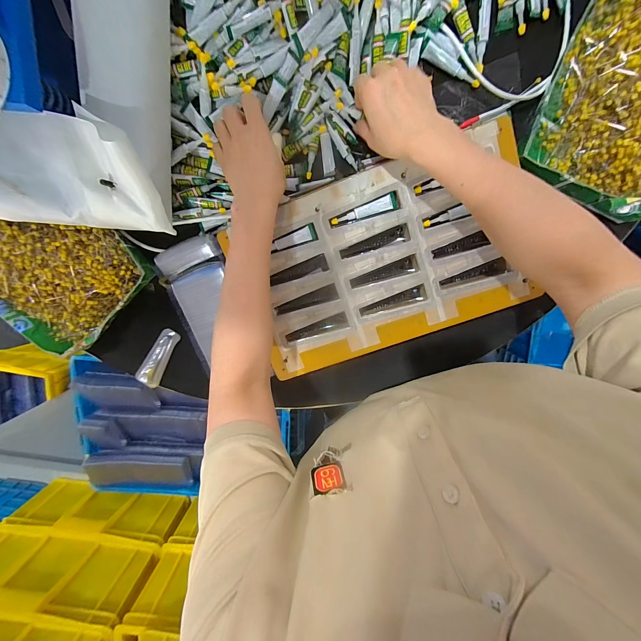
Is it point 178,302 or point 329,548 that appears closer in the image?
point 329,548

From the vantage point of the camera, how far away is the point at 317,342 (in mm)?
393

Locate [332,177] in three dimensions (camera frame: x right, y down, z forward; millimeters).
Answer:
(16, -192, 368)

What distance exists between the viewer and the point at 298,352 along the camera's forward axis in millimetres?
396

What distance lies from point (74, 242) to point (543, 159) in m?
0.65

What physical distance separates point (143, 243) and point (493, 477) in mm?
477

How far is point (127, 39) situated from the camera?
0.30m

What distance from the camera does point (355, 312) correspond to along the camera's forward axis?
0.38 m

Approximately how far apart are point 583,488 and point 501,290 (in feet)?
0.86

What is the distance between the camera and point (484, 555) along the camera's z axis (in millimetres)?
146

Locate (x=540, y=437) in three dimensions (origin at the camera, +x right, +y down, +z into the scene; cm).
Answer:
(16.0, 8.5, 19.9)

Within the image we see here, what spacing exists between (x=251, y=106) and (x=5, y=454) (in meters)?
1.14

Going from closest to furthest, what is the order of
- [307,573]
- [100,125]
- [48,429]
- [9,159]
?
[307,573], [100,125], [9,159], [48,429]

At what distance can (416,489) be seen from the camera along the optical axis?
7.87 inches

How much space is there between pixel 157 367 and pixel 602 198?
26.30 inches

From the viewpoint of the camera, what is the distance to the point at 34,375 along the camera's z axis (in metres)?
1.04

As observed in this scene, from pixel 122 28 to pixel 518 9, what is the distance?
45.2cm

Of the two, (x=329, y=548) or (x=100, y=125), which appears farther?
(x=100, y=125)

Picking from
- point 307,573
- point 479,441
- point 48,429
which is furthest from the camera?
point 48,429

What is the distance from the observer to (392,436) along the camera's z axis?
24.2cm

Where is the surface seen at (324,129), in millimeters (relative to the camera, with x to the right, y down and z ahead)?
(6, -244, 350)

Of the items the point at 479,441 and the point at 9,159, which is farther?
the point at 9,159

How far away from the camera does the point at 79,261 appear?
1.254ft
